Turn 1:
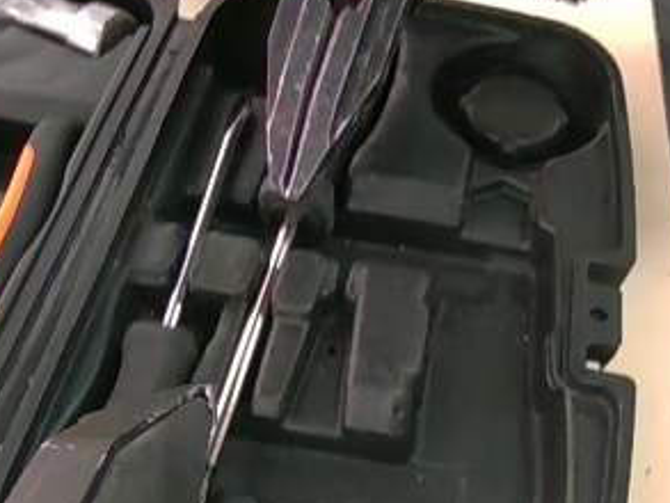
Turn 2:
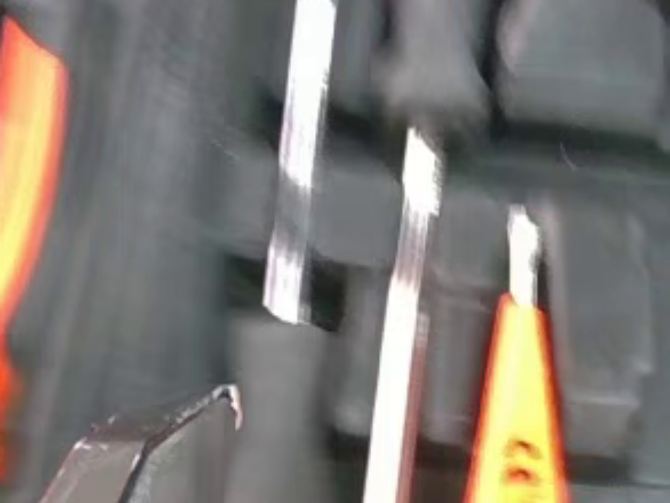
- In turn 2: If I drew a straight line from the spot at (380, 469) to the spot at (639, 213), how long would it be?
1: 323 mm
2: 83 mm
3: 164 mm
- 2
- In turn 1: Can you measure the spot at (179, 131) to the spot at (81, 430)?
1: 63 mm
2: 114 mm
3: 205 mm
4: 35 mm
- 3
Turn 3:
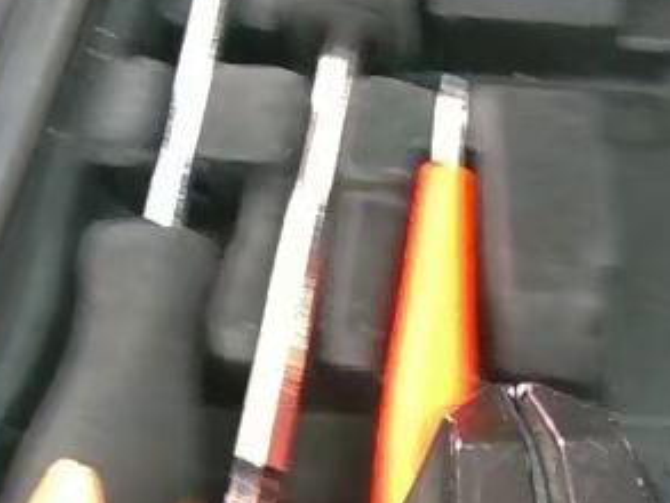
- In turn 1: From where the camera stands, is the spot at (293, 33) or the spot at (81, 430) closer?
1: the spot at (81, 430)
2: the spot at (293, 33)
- 1
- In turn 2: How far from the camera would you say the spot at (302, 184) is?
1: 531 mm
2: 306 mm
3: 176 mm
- 3
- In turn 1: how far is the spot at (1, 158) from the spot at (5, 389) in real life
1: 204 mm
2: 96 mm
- 2
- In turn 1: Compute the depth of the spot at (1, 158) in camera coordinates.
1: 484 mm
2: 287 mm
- 2
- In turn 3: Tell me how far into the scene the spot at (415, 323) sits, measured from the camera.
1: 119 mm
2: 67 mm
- 1
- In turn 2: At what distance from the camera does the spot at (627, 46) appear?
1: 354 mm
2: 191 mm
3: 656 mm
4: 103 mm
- 2
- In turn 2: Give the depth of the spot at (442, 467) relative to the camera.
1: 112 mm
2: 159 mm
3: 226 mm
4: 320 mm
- 2
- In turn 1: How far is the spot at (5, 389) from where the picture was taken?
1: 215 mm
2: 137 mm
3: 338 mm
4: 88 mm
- 1
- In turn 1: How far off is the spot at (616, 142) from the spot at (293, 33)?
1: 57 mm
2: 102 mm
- 2
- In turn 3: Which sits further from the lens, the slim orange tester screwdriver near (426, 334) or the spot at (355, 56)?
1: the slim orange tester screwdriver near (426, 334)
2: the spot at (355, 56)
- 2
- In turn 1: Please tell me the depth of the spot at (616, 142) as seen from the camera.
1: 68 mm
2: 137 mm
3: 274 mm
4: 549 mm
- 3
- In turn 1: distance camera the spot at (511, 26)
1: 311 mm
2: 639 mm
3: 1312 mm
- 1
